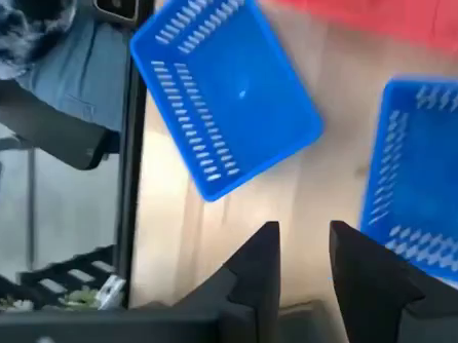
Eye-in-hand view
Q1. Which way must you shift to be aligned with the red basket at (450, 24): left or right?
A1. Right.

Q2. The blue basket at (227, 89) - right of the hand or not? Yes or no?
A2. No.

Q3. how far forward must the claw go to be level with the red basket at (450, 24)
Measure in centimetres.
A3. About 15.4 cm.

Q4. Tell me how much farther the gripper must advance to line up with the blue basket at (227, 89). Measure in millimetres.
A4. About 222 mm.

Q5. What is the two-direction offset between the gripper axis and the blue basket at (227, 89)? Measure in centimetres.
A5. Left: 5.7 cm, up: 2.9 cm.

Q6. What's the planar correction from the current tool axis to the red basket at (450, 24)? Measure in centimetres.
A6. Right: 10.7 cm, up: 7.9 cm.

